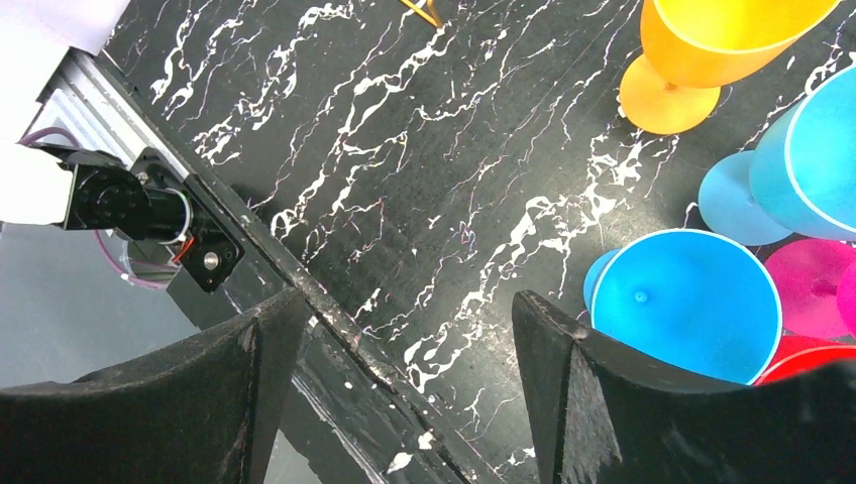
If this photo were rotated 180 degrees, would the pink disc at pixel [807, 266] end up right of centre?
no
If x-coordinates increased from the right edge toward the left edge, would the pink disc at pixel [807, 266] have a higher x-coordinate than the yellow goblet at pixel [664, 101]?
no
Which half of the frame is the worse place to drop a tool that must not touch the yellow goblet at pixel [664, 101], right or left?
right
When adding a border on one side to centre the blue bowl at pixel [684, 299], which side gets the border, right or left?
right
